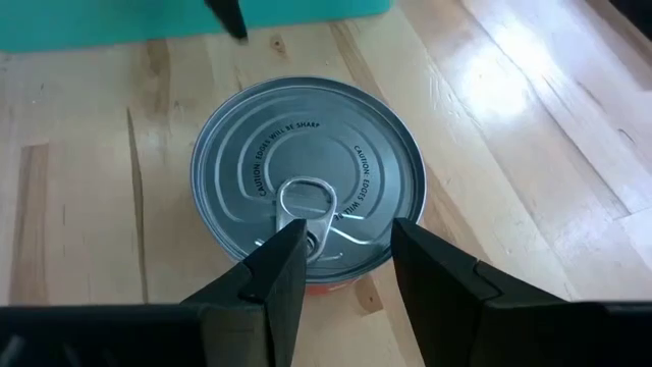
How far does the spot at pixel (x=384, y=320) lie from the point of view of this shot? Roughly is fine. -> 5 in or so.
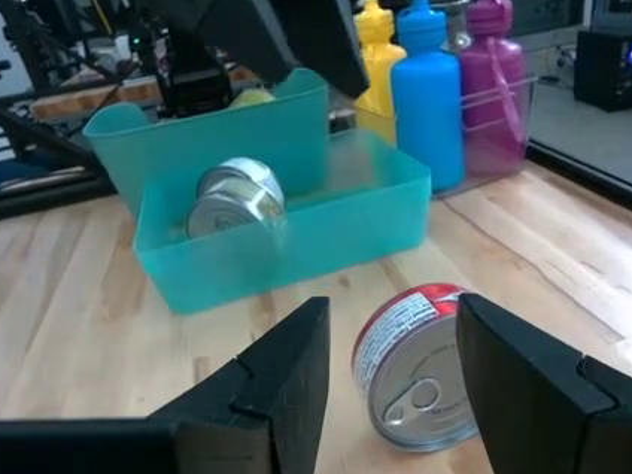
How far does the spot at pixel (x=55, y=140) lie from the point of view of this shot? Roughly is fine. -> 26 in or so.
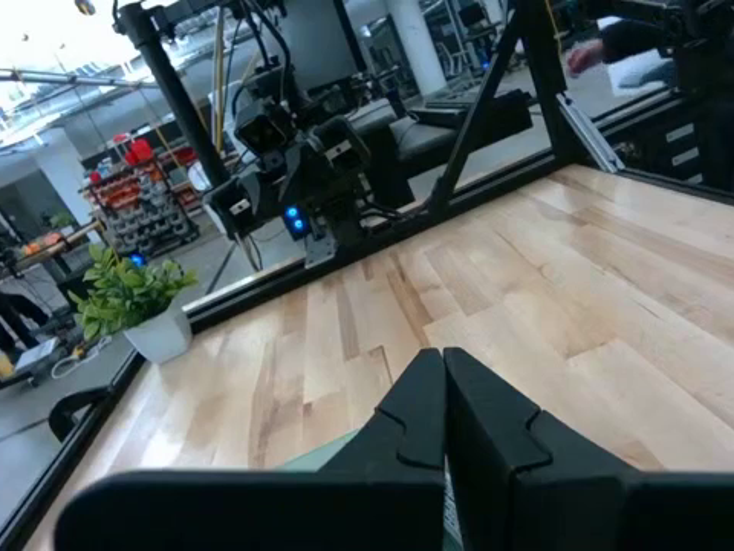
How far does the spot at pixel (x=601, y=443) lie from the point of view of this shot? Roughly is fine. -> 11 in or so.
